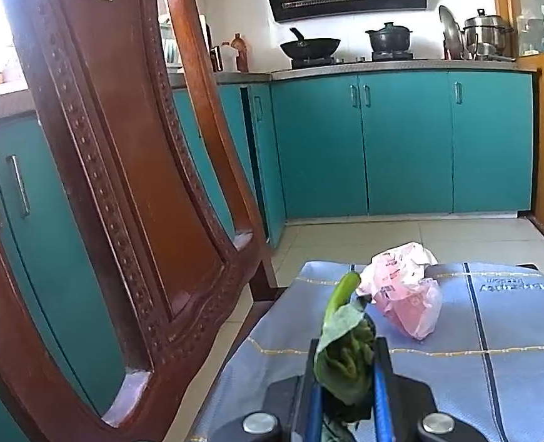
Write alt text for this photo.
A gripper holds a leafy green vegetable over a covered table with a crumpled plastic bag on it.
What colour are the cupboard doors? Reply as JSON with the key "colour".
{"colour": "teal"}
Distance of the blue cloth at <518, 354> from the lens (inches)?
12.3 inches
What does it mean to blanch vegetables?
Boil briefly, then cool in ice water
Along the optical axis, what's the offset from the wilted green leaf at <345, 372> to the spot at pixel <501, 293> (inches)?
12.5 inches
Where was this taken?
It was taken in a kitchen, beside a table with a blue cover and a carved wooden chair.
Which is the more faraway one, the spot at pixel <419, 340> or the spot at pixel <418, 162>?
the spot at pixel <418, 162>
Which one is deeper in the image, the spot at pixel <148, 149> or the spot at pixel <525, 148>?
the spot at pixel <525, 148>
